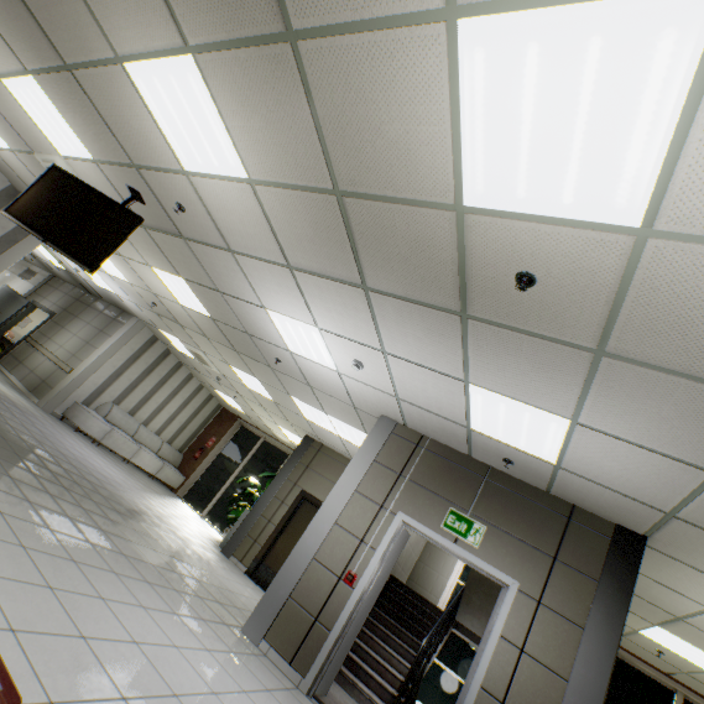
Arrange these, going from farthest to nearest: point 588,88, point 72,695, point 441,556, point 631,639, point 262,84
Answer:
point 441,556
point 631,639
point 262,84
point 72,695
point 588,88

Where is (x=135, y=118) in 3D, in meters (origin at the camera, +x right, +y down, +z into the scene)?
(-2.12, -2.28, 3.84)

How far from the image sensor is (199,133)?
11.3 feet

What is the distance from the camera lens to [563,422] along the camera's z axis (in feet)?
12.0

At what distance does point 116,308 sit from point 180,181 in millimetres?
9450

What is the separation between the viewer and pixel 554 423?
12.3 ft

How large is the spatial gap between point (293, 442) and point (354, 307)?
29.4 feet

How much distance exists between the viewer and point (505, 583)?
14.6ft

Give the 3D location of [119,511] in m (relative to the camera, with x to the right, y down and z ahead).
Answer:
(-3.50, 2.40, 5.91)

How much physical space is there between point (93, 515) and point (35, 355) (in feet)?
30.4

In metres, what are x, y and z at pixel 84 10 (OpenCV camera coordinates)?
(-2.12, -2.70, 3.11)

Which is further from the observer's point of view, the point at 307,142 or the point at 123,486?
the point at 123,486

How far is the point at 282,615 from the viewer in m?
4.76

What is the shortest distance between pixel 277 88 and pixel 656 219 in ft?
7.81

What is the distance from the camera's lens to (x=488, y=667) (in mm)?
4031

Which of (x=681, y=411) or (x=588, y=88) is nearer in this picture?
(x=588, y=88)

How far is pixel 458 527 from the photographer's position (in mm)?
4868

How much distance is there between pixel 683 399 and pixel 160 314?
9845 mm

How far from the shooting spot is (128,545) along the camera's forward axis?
4731 mm

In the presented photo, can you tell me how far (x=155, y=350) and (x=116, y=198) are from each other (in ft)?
24.1

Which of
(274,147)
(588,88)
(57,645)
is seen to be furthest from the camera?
(274,147)

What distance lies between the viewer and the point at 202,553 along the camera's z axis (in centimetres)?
734

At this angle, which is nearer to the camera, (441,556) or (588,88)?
(588,88)
